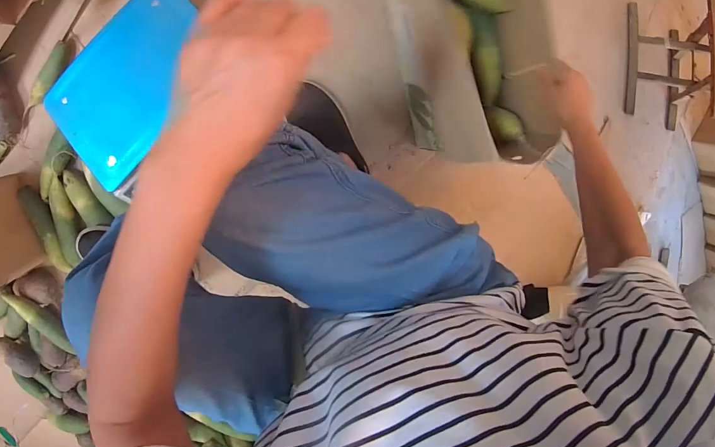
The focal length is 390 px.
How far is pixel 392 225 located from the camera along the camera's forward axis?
0.38 metres

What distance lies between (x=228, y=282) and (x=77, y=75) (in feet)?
1.63

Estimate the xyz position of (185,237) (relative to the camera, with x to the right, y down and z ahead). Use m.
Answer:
(-0.099, 0.010, 0.211)

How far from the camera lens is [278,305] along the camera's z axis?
471 mm

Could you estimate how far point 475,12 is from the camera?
0.56 m

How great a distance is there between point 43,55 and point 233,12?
724 millimetres

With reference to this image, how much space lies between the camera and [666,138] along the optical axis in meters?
0.87

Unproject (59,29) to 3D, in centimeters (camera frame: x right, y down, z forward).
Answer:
(-61.8, -37.3, 55.3)

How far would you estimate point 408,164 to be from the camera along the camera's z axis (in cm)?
74.4

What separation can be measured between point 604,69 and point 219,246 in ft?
3.16

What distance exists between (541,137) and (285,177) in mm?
429

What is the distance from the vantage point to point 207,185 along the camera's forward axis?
20.4 cm

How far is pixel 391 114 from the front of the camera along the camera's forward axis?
2.327ft

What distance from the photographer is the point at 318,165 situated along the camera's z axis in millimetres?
327

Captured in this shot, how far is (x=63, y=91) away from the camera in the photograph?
0.51 meters

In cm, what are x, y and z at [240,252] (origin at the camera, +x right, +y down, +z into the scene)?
(-9.2, 2.5, 30.1)

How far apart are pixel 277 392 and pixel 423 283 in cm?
19.1
